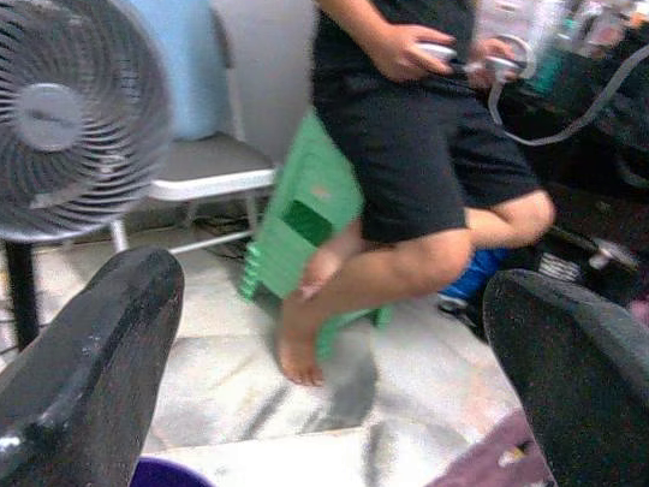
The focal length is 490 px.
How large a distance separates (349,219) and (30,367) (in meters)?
1.011

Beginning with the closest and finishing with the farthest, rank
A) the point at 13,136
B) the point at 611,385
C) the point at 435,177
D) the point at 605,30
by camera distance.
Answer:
the point at 611,385
the point at 13,136
the point at 435,177
the point at 605,30

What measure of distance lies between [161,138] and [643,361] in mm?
524

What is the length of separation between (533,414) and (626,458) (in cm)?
2.4

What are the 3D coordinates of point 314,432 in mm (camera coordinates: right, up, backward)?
(-21, -386, -989)

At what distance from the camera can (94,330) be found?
6.5 centimetres

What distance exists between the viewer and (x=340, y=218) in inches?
42.36

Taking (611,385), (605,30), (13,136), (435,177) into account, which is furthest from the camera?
(605,30)

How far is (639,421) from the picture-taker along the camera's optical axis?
6.2cm

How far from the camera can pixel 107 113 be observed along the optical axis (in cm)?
47.5

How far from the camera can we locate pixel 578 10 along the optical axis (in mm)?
1318

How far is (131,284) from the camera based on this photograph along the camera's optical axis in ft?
0.250

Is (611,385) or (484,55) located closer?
(611,385)

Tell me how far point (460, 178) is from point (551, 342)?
1.015 m

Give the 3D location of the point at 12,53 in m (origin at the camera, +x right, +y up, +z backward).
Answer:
(-0.263, 0.160, -0.402)

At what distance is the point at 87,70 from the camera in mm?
448

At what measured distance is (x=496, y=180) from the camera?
1.037 metres

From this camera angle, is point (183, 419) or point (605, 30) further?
point (605, 30)

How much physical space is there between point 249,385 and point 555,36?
1216 mm

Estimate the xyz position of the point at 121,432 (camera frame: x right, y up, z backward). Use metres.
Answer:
(-0.030, -0.028, -0.071)

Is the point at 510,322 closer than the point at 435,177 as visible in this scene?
Yes

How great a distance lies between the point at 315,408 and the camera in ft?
3.412
